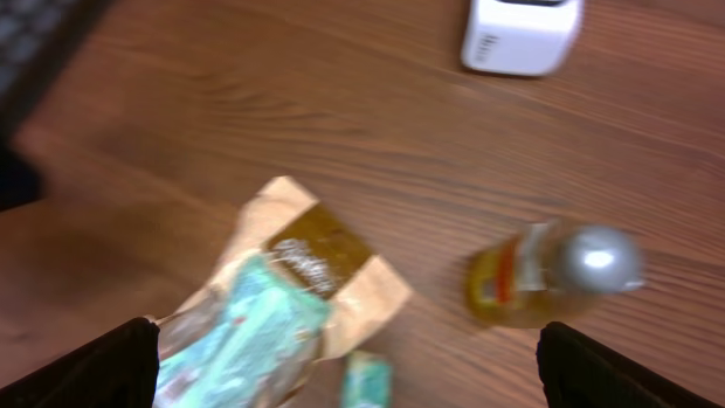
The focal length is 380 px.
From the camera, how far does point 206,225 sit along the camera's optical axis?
0.342 metres

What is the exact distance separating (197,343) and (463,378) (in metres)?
0.202

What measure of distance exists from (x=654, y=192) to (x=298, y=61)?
14.25 inches

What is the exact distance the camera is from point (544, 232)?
0.198 metres

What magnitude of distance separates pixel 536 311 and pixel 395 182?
0.174 metres

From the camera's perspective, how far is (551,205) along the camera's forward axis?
341 millimetres

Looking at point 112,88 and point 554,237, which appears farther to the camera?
point 112,88

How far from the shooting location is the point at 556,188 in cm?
34.5

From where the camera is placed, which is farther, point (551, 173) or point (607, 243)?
point (551, 173)

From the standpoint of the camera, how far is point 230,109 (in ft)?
1.240

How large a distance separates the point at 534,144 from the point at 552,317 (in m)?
0.200

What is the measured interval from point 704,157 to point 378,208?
0.306m

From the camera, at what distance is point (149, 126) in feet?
1.226

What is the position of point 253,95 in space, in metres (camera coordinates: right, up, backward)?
(-0.111, 0.111, -0.382)

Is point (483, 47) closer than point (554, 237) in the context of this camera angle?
No

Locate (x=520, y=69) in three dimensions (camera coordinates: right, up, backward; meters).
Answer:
(0.154, 0.131, -0.369)

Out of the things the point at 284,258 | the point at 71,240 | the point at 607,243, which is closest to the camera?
the point at 607,243

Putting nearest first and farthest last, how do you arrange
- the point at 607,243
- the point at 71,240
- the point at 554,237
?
1. the point at 607,243
2. the point at 554,237
3. the point at 71,240

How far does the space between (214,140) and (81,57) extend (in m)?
0.191

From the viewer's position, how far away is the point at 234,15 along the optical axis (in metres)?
0.415

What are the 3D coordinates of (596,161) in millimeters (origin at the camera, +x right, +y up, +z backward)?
(218, 39, -352)

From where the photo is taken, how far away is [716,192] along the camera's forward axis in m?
0.341

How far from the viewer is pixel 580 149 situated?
357 mm
